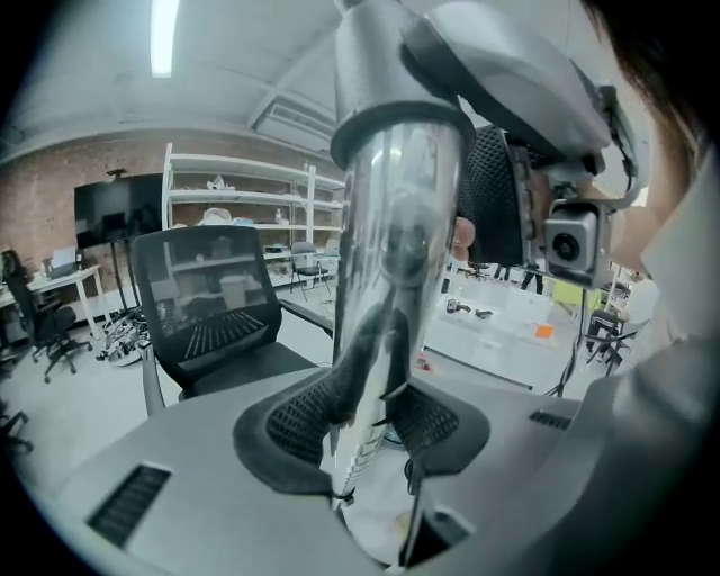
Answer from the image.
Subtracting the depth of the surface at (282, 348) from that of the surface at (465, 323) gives 0.5 m.
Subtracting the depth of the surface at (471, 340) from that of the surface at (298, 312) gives -0.6 m.
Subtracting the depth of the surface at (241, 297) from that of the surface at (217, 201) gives 1.5 m.
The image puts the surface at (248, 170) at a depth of 2.0 m.
